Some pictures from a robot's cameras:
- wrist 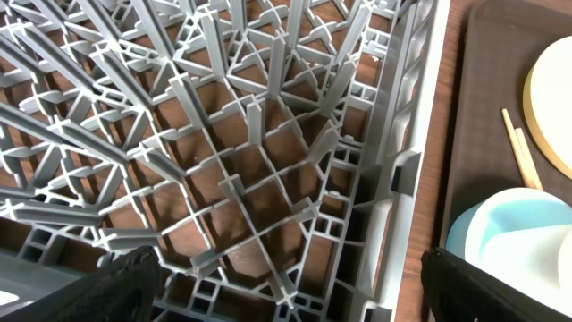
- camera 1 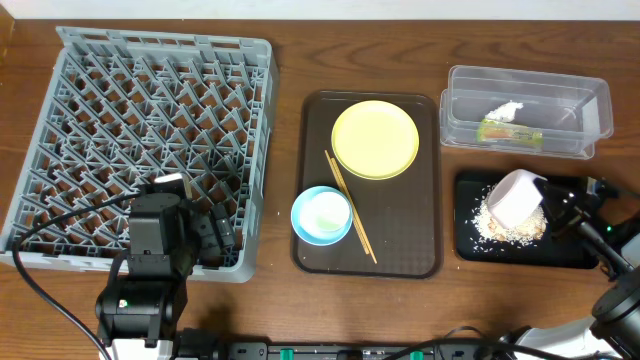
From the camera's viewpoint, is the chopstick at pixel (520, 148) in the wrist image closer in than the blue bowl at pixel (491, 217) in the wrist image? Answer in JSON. {"estimate": false}
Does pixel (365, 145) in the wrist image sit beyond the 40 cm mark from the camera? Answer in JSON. {"estimate": false}
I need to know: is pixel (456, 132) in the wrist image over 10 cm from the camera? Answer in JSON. {"estimate": true}
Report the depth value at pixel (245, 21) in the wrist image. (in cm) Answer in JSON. {"estimate_cm": 28.3}
